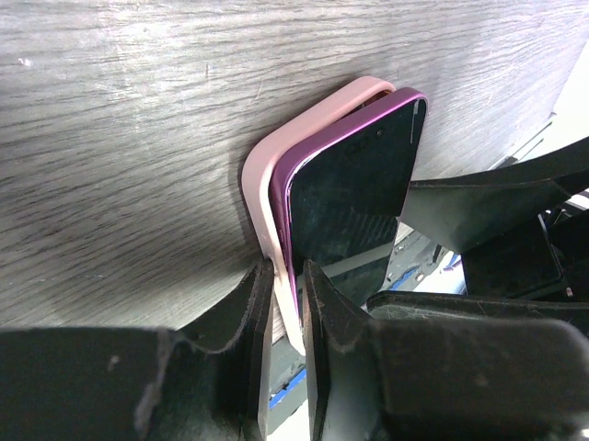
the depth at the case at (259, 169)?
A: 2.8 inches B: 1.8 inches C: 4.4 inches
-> C: 4.4 inches
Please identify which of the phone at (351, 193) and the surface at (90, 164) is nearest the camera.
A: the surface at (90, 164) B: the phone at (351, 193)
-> A: the surface at (90, 164)
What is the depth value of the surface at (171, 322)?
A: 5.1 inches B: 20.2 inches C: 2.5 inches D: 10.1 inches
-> A: 5.1 inches
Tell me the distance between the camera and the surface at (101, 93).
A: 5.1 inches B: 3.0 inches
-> B: 3.0 inches
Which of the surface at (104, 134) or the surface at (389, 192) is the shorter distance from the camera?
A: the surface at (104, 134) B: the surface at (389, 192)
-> A: the surface at (104, 134)
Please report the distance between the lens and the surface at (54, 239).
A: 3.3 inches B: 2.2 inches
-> A: 3.3 inches
